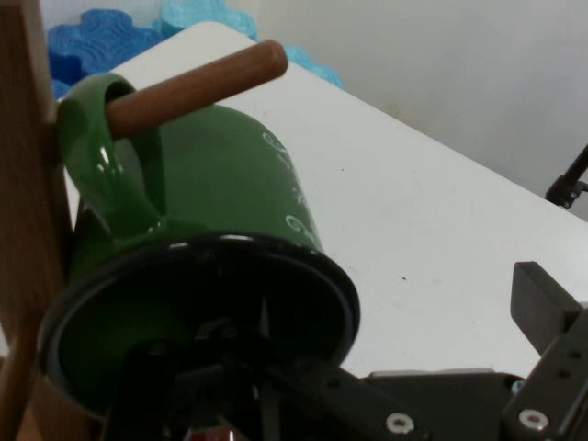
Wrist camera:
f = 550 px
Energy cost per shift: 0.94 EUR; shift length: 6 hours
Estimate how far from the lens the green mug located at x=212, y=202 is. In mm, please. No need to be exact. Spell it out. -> one hundred sixty millimetres
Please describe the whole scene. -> A green mug with a dark rim hangs by its handle from a wooden peg on an upright post, with black gripper parts in front of it. Behind it is a white table with a few small dark specks, and some blue objects sit near its far edge. A pale wall fills the background.
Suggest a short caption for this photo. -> Mug hanging on a wooden peg
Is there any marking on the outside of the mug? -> Yes, it has thin, pale swirling lines on its side.
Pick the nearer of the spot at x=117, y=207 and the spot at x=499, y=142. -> the spot at x=117, y=207
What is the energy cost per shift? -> The energy cost per shift is 0.94 EUR.
